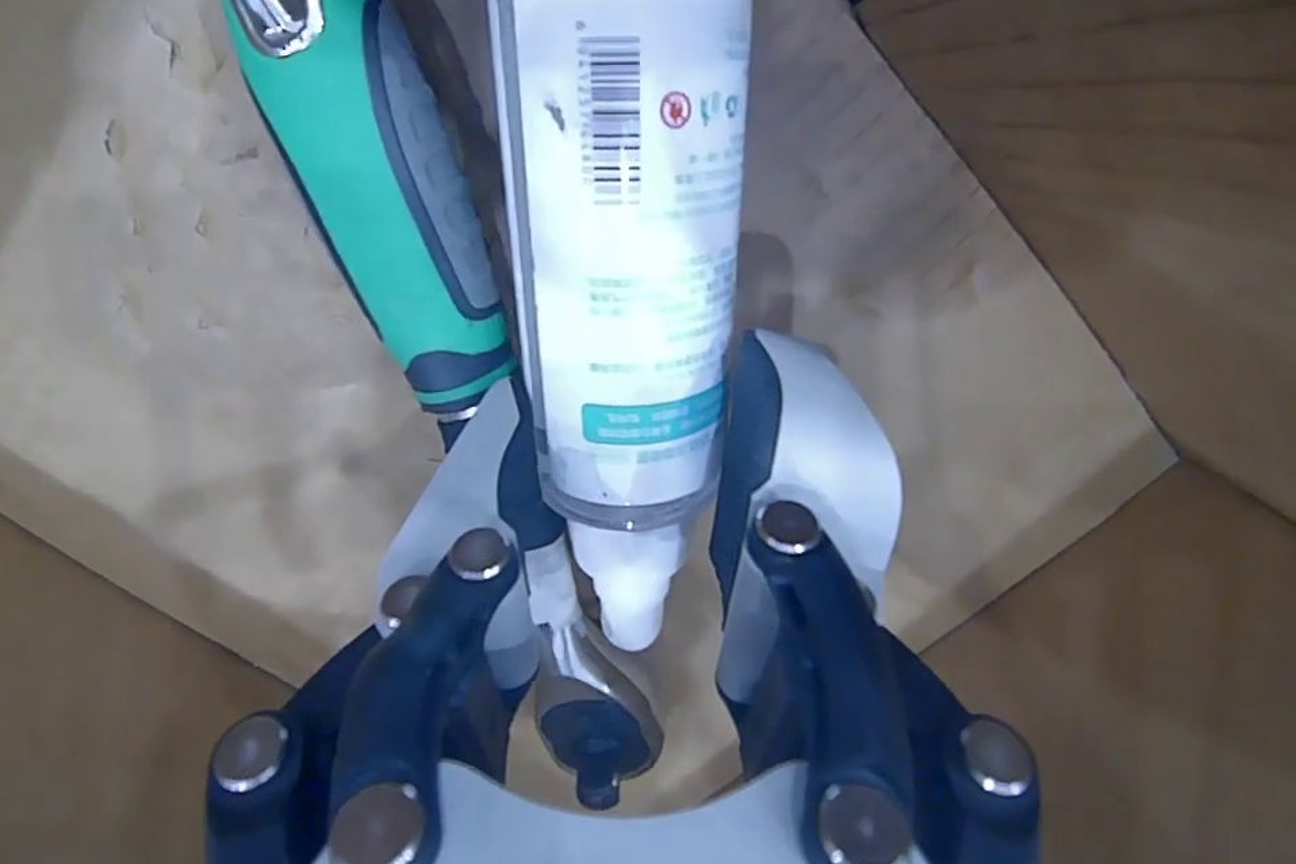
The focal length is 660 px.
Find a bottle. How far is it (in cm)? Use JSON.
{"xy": [621, 27], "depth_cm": 9.1}
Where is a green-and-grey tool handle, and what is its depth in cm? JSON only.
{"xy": [326, 57], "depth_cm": 10.2}
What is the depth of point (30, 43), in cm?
12.2
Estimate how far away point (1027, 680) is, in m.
0.167
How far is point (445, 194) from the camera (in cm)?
11.7
